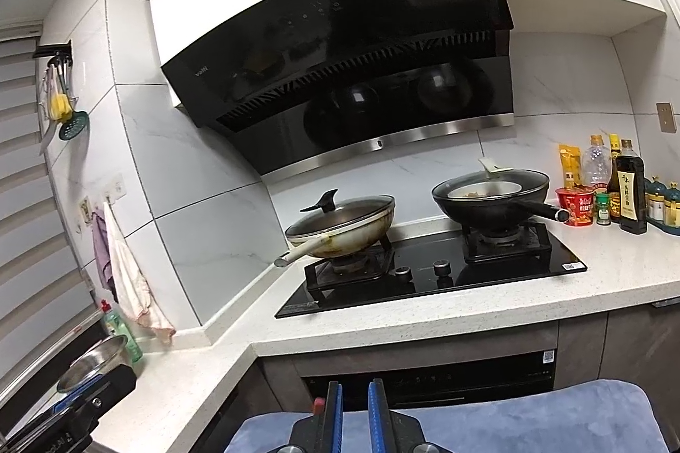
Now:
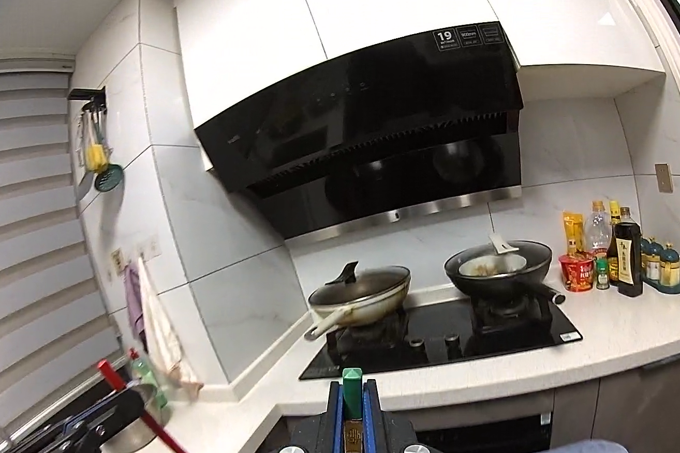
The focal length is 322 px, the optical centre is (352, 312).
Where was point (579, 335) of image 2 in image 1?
[583, 265]
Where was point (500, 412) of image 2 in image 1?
[498, 347]
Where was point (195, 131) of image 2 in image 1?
[162, 69]
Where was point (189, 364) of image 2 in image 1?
[160, 309]
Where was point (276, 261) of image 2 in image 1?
[252, 198]
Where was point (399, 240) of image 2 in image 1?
[382, 170]
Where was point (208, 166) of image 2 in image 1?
[176, 102]
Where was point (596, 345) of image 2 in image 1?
[603, 277]
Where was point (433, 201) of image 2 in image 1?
[417, 128]
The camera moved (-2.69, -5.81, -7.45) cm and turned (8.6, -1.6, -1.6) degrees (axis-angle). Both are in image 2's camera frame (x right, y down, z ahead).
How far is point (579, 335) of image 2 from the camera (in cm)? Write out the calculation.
Match in image 1: (583, 265)
Lens distortion: too large to triangulate
Depth ≈ 62.4 cm
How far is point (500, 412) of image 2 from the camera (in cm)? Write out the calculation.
Match in image 1: (498, 347)
Lens distortion: too large to triangulate
Depth ≈ 64.4 cm
